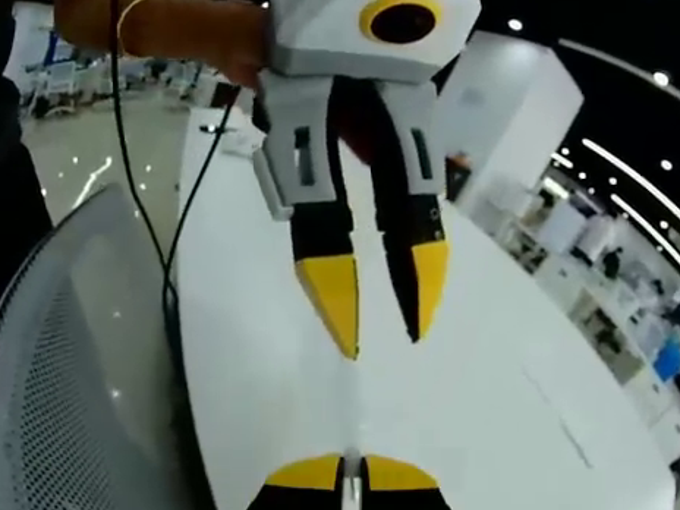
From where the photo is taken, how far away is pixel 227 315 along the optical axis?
0.35 m

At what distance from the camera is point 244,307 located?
0.37 meters

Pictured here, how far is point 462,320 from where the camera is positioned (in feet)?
1.87

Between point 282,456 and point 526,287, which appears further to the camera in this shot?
point 526,287

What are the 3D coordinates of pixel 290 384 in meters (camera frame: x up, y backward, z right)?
(-0.136, -0.304, -0.053)

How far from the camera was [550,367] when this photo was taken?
0.57m

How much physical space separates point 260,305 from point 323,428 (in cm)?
17.9

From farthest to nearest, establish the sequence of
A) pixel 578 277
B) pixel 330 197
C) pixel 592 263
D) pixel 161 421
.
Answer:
pixel 592 263 > pixel 578 277 > pixel 161 421 > pixel 330 197

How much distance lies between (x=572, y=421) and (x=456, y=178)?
243.8 cm

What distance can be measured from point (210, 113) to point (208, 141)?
0.51 m

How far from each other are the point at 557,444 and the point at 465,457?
0.804 ft

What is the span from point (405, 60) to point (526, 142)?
299.9 cm

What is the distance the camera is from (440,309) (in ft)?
1.86

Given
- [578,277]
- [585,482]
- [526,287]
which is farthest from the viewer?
[578,277]

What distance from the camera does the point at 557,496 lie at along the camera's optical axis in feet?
0.88

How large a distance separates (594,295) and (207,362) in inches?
99.47

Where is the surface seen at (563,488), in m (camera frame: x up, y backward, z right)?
(-0.346, -0.280, 0.353)

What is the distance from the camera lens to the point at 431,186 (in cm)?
13.9

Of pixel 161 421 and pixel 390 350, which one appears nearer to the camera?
pixel 161 421

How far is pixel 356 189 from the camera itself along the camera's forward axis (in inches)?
38.66

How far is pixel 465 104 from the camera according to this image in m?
2.60

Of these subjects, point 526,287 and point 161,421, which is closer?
point 161,421

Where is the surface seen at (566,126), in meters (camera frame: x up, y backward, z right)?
(1.439, -2.366, 2.269)
